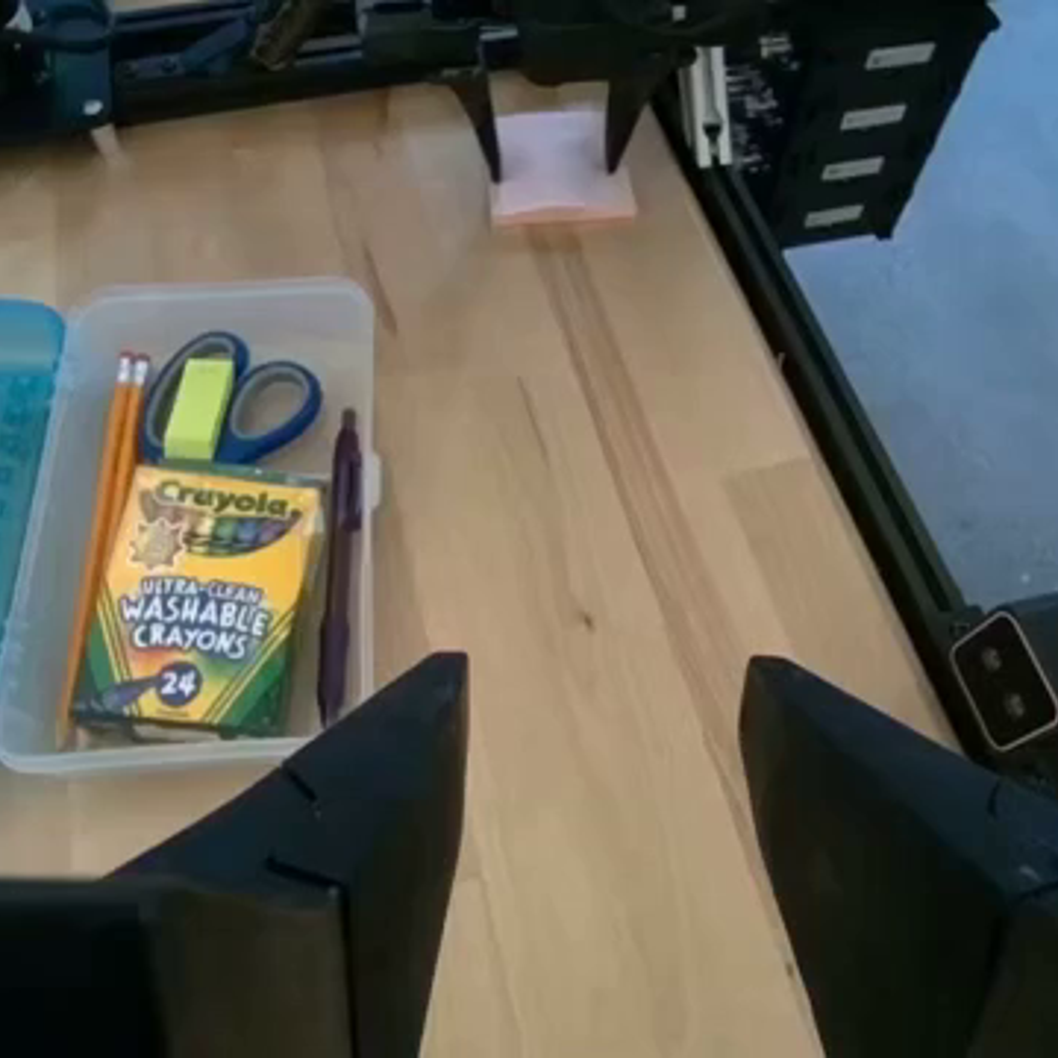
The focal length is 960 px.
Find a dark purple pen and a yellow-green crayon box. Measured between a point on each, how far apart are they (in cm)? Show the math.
Dark purple pen: pixel (348, 456), depth ≈ 39.7 cm
Yellow-green crayon box: pixel (198, 618), depth ≈ 34.4 cm
Difference across the image ≈ 7.7 cm
Depth difference = 39.7 - 34.4 = 5.3 cm
Distance = √(difference across the image² + depth difference²) = √(7.7² + 5.3²) = 9.3 cm
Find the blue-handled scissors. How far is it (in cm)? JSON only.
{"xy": [242, 445], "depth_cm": 41.2}
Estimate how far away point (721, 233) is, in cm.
50.1
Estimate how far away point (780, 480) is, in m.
0.423
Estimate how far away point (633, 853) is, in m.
0.342
